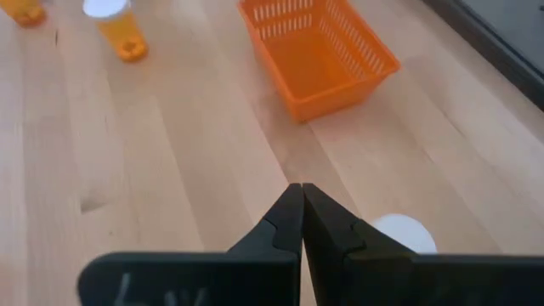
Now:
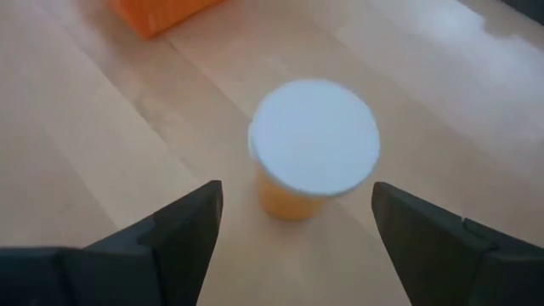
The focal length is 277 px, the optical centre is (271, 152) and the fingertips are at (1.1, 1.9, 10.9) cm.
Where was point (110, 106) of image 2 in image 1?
[267, 163]
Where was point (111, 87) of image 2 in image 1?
[270, 150]
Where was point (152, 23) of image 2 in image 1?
[304, 113]
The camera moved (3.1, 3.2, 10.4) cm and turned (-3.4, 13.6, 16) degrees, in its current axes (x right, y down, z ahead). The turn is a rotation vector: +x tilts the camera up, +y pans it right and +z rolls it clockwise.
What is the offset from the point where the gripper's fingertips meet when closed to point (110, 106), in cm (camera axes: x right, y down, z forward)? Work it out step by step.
In image 1: (267, 163)
Lens distortion: small
Without the rotation = (267, 163) rotated by (3.4, -13.6, -16) degrees = (202, 157)
Shift in x = 202 − 110 = 92 px
Pixels from centre = 202 − 271 = -69 px
Depth = (focal length × move right − pixels from centre × move ahead) / shift = (277 × 3.1 − (-69) × 10.4) / 92 = (858.7 − (-717.6)) / 92 = 1576.3 / 92 = 17.1 cm
Right of the camera = (x − centre x) × depth / focal length = (110 − 271) × 17.1 / 277 = -9.9 cm
Down from the camera = (y − centre y) × depth / focal length = (106 − 152) × 17.1 / 277 = -2.8 cm
Offset = (right, down, depth) − fingertips = (-9.9, -2.8, 17.1) − (1.1, 1.9, 10.9) = (-11.0, -4.7, 6.2) cm
Between the fingers? no
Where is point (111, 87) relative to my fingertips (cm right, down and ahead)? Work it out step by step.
In image 1: (270, 150)
Lens distortion: small
Without the rotation = (270, 150) rotated by (3.4, -13.6, -16) degrees = (201, 143)
Shift in x = 201 − 111 = 90 px
Pixels from centre = 201 − 271 = -70 px
Depth = (focal length × move right − pixels from centre × move ahead) / shift = (277 × 3.1 − (-70) × 10.4) / 90 = (858.7 − (-728)) / 90 = 1586.7 / 90 = 17.6 cm
Right of the camera = (x − centre x) × depth / focal length = (111 − 271) × 17.6 / 277 = -10.2 cm
Down from the camera = (y − centre y) × depth / focal length = (87 − 152) × 17.6 / 277 = -4.1 cm
Offset = (right, down, depth) − fingertips = (-10.2, -4.1, 17.6) − (1.1, 1.9, 10.9) = (-11.3, -6.0, 6.7) cm
Between the fingers? no
